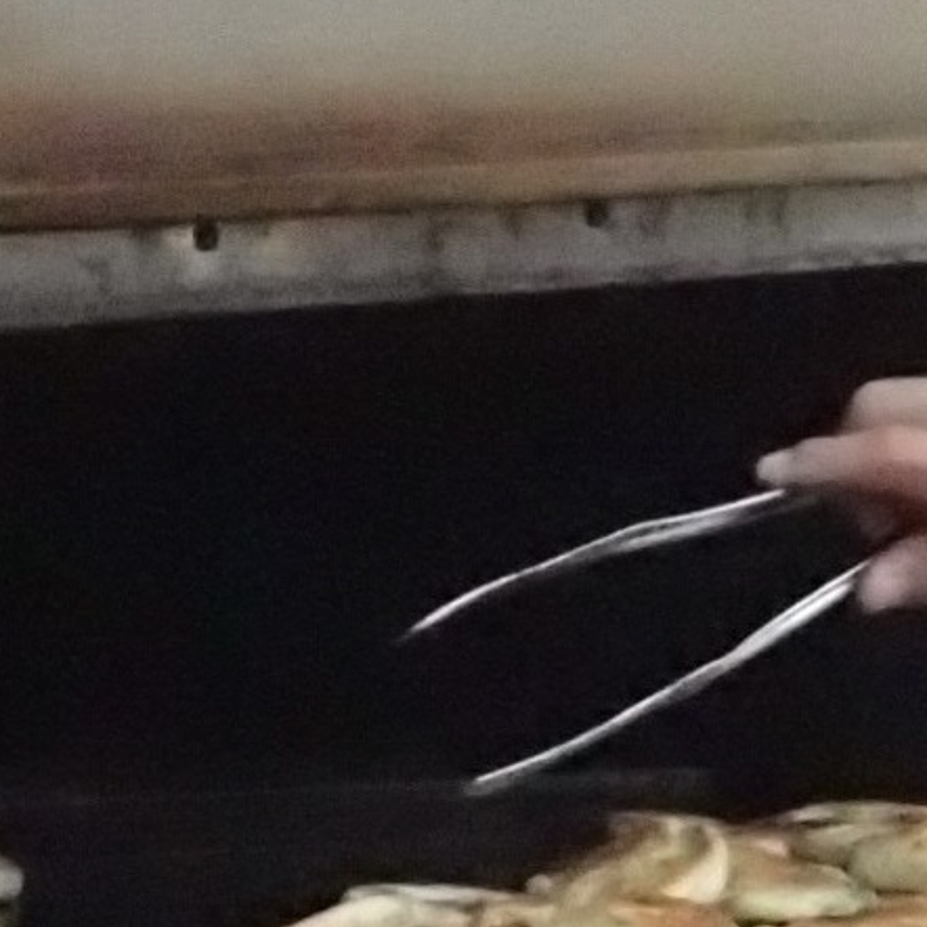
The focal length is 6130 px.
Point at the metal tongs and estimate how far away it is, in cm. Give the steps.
Pixel: (617, 552)
Endpoints: (466, 787), (869, 563)
Apparent size = √((869 - 466)² + (787 - 563)²) = 461 px
True size ≈ 16.5 cm
Depth = focal length · true size / apparent size = 6130 · 16.5 / 461 = 219.4 cm
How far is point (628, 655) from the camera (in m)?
2.42
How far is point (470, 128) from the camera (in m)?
2.06
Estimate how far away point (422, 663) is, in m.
2.40
